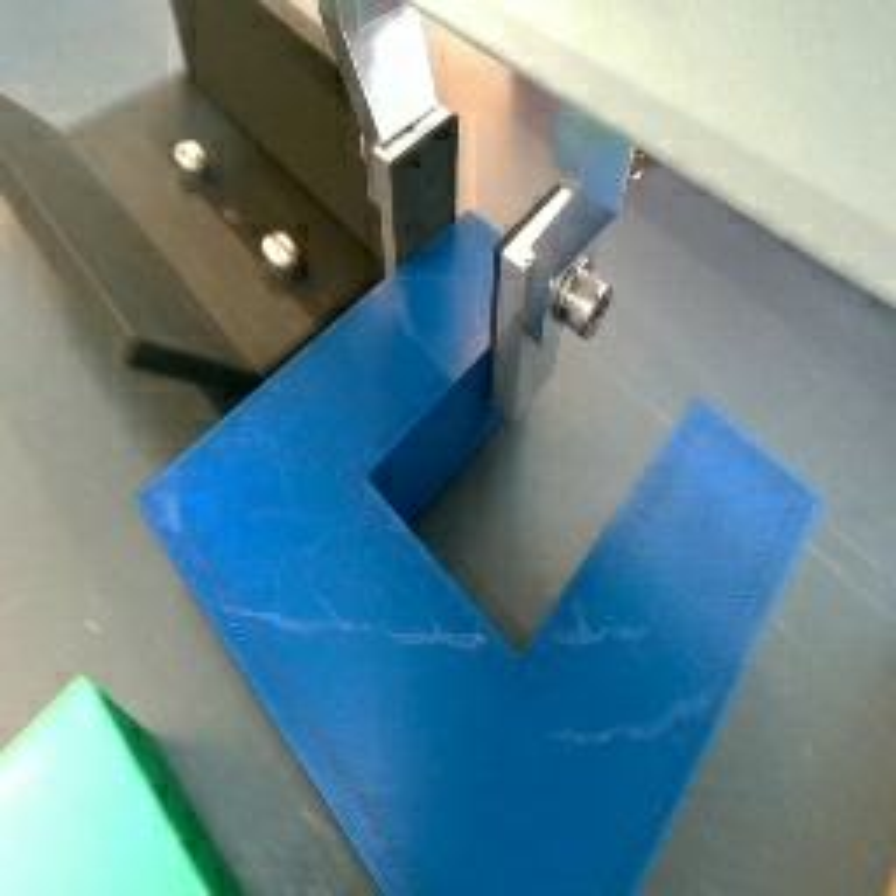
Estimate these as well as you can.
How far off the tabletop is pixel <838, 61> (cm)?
around 10.3 cm
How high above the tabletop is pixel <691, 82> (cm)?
around 9.7 cm
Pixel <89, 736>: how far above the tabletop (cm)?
around 3.0 cm
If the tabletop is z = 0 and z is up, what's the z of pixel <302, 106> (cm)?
around 3.2 cm
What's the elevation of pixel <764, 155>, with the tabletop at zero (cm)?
around 9.5 cm
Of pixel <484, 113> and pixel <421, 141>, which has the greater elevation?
pixel <421, 141>
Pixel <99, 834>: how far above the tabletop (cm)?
around 3.0 cm
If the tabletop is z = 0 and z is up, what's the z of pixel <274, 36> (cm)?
around 4.3 cm
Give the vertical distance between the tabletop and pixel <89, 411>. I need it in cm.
around 0.0 cm
